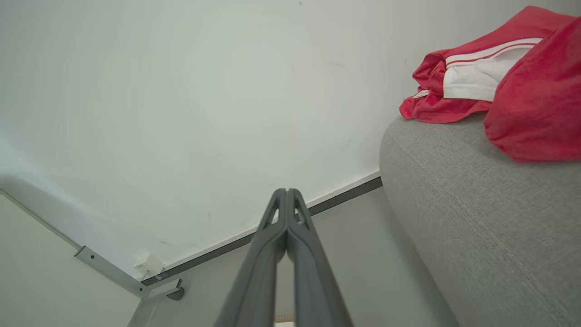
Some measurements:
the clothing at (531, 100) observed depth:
17 centimeters.
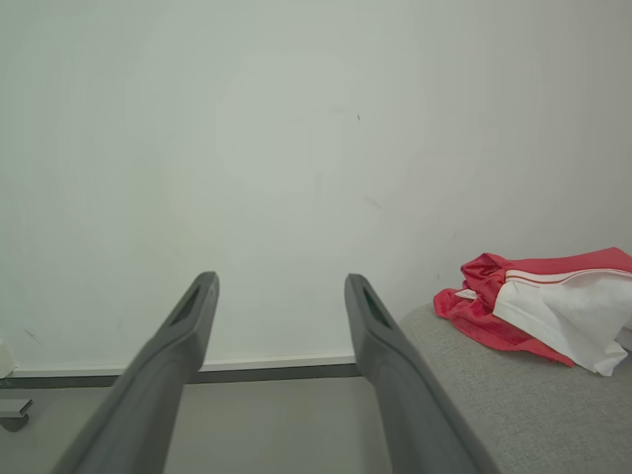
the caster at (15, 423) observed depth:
66 centimeters.
